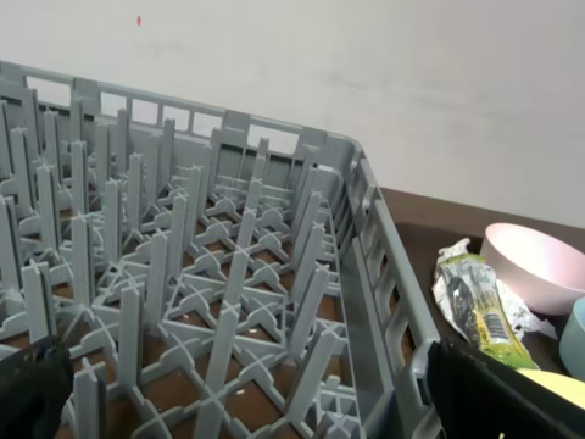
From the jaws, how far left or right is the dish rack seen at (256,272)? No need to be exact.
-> right 9 millimeters
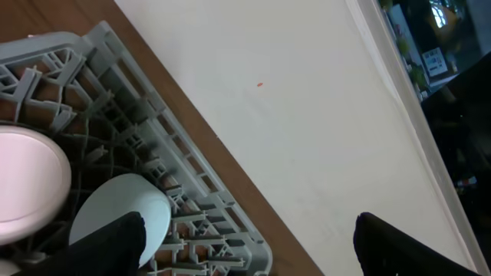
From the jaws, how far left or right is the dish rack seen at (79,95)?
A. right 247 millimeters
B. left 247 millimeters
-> B
